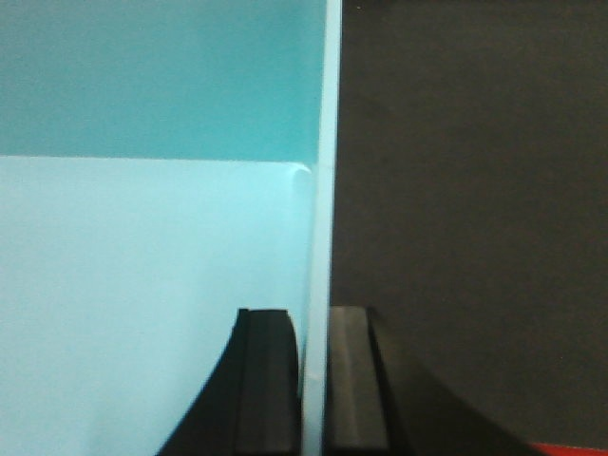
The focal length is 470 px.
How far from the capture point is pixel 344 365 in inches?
3.52

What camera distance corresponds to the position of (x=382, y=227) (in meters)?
0.577

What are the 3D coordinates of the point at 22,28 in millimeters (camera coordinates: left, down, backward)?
(128, -83, -216)

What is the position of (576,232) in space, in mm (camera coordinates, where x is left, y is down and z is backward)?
(-335, 26, -579)

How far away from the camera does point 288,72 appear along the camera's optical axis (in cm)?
22.4

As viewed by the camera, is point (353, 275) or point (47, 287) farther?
point (353, 275)

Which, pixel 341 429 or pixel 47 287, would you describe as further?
pixel 47 287

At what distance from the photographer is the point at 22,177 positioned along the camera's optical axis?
9.30 inches

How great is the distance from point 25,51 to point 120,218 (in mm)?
90

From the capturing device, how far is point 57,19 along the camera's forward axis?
21.4 centimetres

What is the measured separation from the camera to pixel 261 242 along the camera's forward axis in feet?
0.722

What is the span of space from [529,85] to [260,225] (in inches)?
26.15

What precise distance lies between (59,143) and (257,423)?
0.690 ft

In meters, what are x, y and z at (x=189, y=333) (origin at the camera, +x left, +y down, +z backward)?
(0.049, 0.053, -0.204)

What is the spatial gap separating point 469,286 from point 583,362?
0.138 m

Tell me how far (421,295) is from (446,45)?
0.487 meters

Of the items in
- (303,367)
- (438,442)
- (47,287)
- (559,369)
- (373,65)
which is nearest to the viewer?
(438,442)

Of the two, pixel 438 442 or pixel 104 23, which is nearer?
pixel 438 442

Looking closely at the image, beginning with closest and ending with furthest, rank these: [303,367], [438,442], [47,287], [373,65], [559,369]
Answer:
1. [438,442]
2. [303,367]
3. [47,287]
4. [559,369]
5. [373,65]

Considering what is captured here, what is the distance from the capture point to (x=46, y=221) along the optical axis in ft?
0.732

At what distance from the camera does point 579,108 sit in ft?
2.401

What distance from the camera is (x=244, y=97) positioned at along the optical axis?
0.236 metres

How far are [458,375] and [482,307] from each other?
7.3cm
